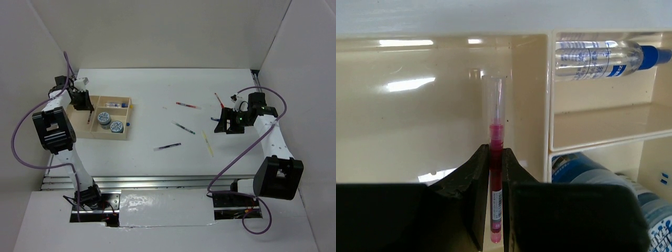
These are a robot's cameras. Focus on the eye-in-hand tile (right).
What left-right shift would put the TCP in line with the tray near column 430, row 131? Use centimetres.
Probably 5.8 cm left.

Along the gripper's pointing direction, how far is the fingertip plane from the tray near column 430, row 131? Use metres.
That'd be 0.029 m.

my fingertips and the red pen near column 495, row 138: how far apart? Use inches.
It's 0.6 in.

